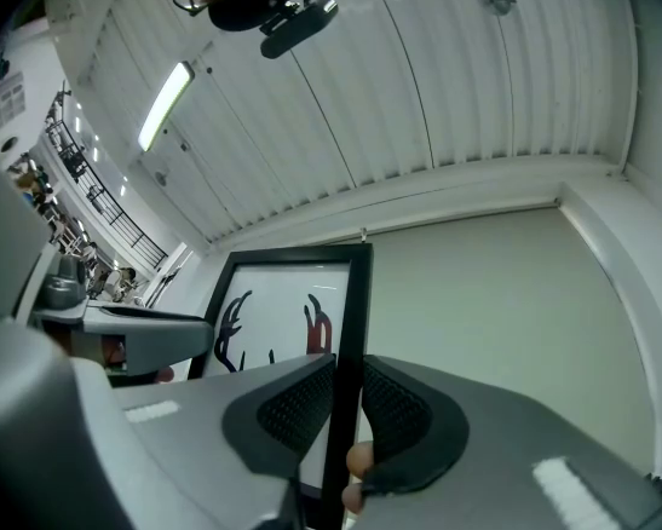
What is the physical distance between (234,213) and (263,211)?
489mm

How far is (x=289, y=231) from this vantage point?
197.1 centimetres

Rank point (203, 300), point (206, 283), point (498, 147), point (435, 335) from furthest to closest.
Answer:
point (206, 283) > point (203, 300) > point (498, 147) > point (435, 335)

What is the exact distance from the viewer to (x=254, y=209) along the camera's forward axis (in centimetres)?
217.2

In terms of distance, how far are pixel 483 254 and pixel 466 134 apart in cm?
94.3

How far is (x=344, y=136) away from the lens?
4.265 ft

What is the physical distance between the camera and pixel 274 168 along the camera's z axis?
5.492 ft

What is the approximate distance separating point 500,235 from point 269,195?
7.131 ft

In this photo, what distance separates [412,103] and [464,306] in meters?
1.401

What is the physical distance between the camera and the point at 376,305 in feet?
3.571

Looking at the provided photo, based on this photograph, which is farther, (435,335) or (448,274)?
(448,274)

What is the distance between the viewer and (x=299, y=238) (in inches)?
76.43

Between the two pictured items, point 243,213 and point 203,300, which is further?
point 243,213

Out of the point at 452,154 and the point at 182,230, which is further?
the point at 182,230

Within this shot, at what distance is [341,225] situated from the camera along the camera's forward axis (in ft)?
5.497

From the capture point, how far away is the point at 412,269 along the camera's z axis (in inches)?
44.57

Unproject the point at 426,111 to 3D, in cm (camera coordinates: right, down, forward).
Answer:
(66.2, -111.6, 98.3)

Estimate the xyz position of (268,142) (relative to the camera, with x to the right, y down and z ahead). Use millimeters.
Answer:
(-592, -1113, 1464)

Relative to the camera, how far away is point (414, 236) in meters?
1.304

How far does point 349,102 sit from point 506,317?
1706 mm

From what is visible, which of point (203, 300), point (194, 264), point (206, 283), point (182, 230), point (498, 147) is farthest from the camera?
point (194, 264)

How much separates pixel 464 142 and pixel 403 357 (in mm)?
1592

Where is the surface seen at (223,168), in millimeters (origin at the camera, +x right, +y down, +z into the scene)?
(-1214, -1059, 1775)
